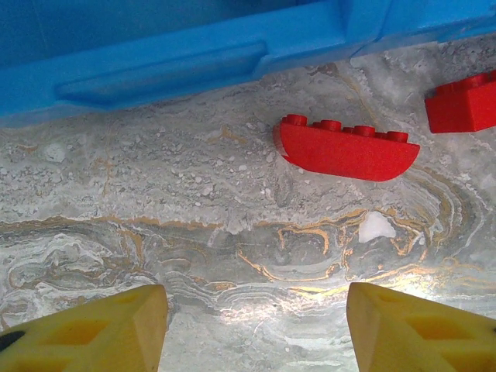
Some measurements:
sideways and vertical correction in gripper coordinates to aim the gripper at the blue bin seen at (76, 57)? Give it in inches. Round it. 2 in to the left and 3 in up.
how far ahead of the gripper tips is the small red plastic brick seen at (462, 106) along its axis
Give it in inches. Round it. 3 in.
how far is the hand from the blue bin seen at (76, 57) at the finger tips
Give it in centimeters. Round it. 9 cm.
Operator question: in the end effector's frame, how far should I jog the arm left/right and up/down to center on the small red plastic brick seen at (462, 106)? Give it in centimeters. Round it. 9 cm to the right and 5 cm up.
